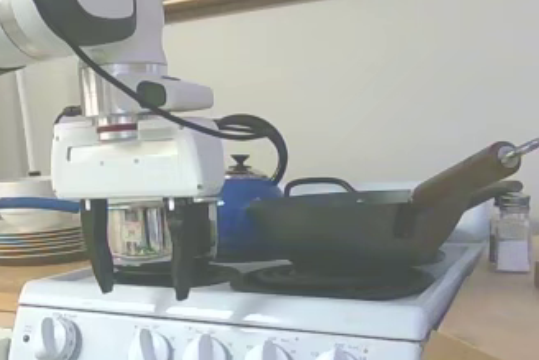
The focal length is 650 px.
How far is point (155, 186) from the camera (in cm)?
60.9
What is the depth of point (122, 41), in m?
0.579
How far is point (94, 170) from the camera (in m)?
0.650
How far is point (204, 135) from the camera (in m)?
0.582
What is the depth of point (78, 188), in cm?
66.6
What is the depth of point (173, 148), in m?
0.594
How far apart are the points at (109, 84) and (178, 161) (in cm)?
9.5
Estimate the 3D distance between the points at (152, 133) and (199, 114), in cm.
4.8
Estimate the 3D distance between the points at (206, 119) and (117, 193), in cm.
11.8
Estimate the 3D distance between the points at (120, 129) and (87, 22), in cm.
11.4
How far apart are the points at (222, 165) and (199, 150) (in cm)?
3.5
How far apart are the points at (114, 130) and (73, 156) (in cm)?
7.9
